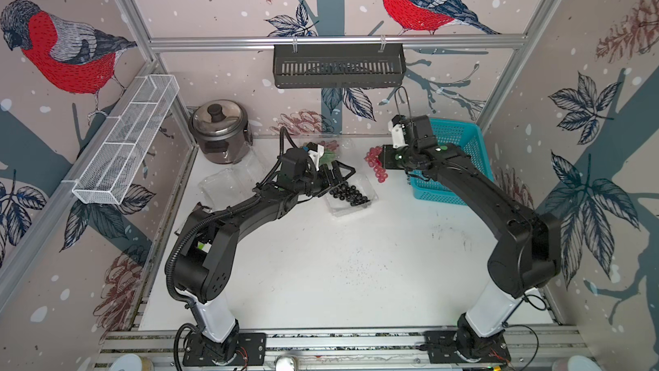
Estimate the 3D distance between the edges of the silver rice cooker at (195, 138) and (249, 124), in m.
0.19
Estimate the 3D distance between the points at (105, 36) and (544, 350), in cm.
141.7
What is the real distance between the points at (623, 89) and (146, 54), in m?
1.26
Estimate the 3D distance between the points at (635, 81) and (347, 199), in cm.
74.4
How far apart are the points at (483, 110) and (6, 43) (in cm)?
138.0
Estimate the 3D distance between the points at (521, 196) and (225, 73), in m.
1.10
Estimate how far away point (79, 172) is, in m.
0.66
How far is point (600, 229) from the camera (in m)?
0.69
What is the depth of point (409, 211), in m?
1.01
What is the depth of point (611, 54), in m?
0.65
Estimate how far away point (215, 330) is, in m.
0.60
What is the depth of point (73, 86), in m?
0.69
